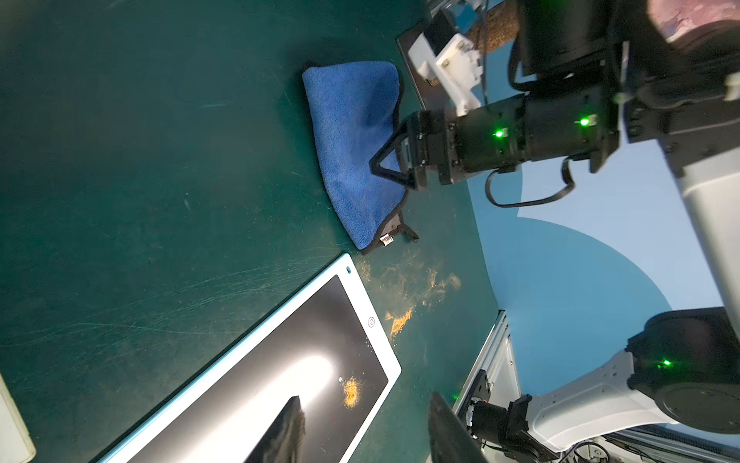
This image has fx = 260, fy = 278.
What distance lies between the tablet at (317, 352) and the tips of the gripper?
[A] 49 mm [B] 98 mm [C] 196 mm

C

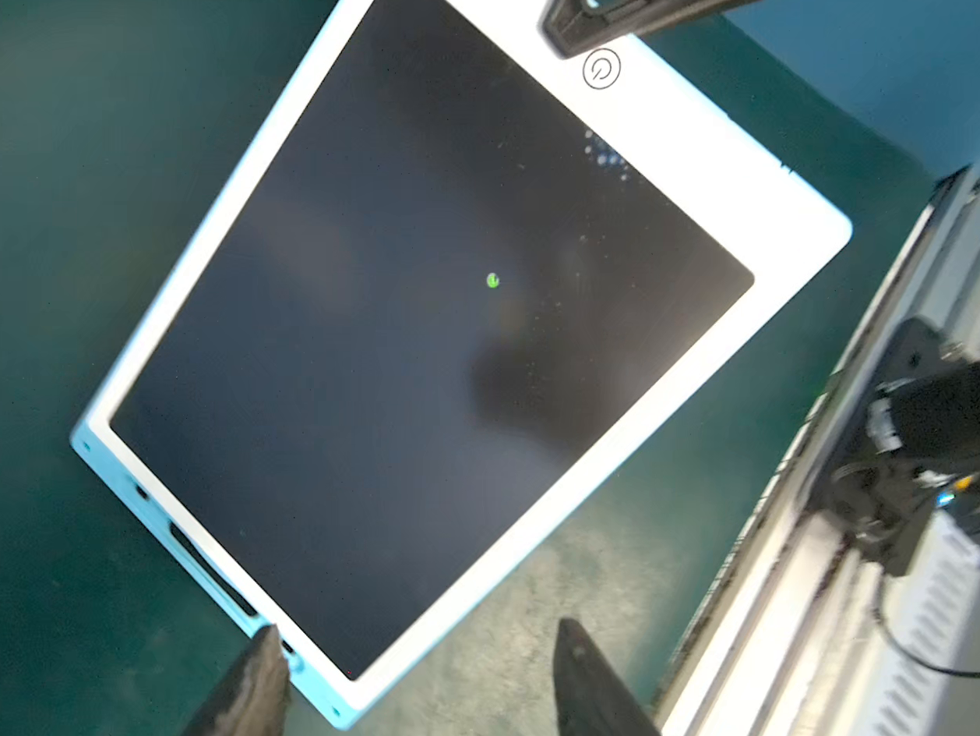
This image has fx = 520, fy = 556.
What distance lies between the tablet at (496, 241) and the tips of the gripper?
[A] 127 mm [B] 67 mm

A

